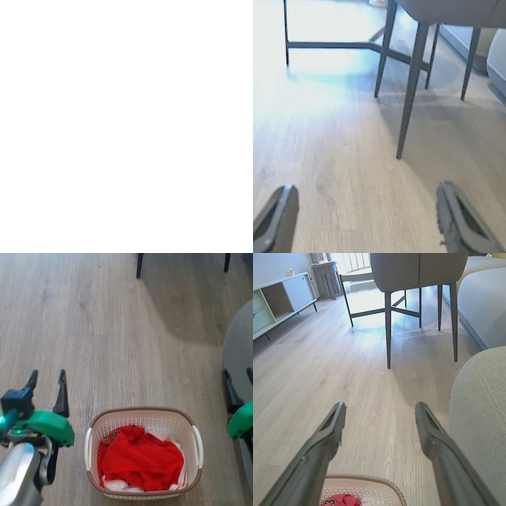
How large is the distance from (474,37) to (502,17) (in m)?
0.527

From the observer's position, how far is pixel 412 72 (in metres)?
1.052

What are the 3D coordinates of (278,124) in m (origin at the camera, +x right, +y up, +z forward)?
(-0.364, 0.009, 1.256)

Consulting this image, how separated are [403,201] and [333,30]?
1.753m

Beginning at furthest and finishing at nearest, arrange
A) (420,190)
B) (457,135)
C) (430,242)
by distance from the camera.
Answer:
(457,135), (420,190), (430,242)

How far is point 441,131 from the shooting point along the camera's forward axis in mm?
1293

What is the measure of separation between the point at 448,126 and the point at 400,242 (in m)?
0.623

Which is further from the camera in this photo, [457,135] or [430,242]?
[457,135]

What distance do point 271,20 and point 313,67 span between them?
1018 mm

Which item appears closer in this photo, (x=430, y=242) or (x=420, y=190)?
(x=430, y=242)

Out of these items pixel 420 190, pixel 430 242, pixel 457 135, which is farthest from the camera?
pixel 457 135

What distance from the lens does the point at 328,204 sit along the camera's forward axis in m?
0.903

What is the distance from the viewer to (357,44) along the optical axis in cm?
176.4

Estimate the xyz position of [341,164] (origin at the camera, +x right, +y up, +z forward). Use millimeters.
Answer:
(-117, -115, 1066)

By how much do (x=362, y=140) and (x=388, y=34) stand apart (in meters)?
0.484

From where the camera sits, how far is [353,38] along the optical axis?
2287mm

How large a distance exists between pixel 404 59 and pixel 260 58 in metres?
0.751

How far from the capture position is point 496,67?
164.7 cm

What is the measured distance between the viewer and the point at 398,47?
6.364 ft

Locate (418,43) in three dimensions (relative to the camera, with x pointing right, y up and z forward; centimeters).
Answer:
(11.1, 24.1, 102.9)

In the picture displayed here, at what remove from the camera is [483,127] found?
1.337 m

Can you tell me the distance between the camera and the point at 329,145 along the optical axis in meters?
1.150
